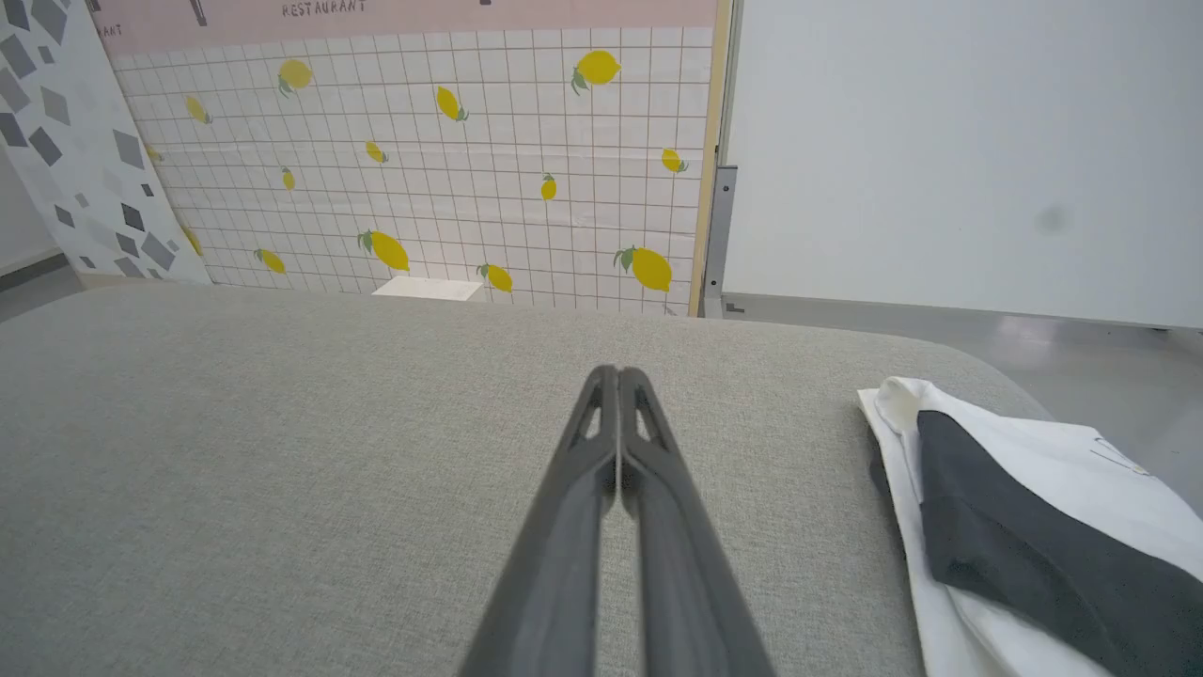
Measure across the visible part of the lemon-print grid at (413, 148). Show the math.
Actual size ≈ 45.2 cm
Opposite edges: (413, 35), (413, 274)
Size in pixels = 274 − 35 = 239 px
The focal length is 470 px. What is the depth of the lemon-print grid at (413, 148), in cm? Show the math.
Distance = focal length × actual size ÷ size in pixels = 470 × 45.2 ÷ 239 = 88.9 cm
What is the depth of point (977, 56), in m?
0.749
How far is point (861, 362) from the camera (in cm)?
38.6
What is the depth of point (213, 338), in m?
0.408
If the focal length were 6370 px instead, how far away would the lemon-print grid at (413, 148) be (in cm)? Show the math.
Distance = focal length × actual size ÷ size in pixels = 6370 × 45.2 ÷ 239 = 1204.7 cm
